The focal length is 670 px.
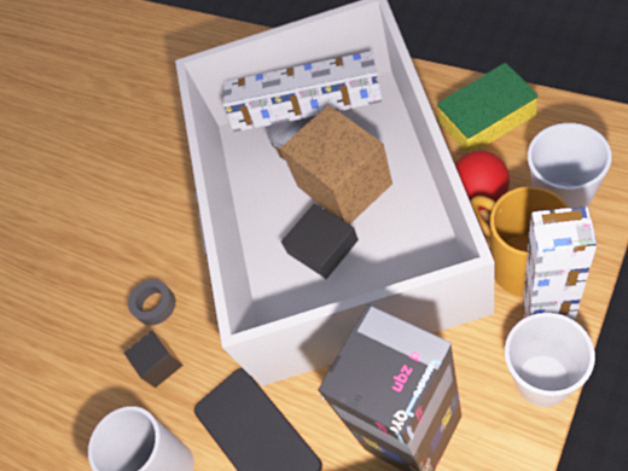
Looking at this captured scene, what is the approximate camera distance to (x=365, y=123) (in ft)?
2.828

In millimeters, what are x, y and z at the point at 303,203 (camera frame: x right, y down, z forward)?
(-12, -39, 823)

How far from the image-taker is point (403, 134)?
0.840 meters

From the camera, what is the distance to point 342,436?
67.4 cm

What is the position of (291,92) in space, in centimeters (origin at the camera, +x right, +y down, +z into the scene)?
(-2.5, -16.8, 80.3)

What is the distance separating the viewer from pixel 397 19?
2009 mm

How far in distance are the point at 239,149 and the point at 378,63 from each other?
21.3 cm

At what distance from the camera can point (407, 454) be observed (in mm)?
524

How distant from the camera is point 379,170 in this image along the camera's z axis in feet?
2.516

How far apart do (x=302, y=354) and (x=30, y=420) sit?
1.076 feet

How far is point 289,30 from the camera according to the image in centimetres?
80.9

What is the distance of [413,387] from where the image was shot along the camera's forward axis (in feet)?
1.535

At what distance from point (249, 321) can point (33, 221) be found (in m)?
0.370

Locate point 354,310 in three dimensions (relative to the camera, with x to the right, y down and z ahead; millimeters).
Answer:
(38, 70, 618)

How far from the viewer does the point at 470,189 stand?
720 millimetres

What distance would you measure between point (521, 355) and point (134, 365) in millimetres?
403
